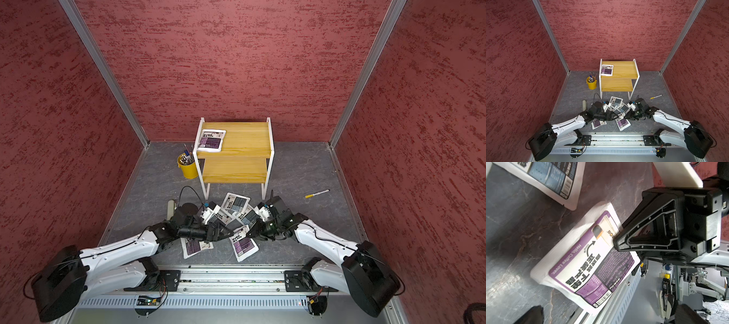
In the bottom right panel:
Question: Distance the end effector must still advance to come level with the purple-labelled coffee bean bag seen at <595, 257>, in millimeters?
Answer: 59 millimeters.

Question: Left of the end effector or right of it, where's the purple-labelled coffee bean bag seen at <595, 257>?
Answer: Left.

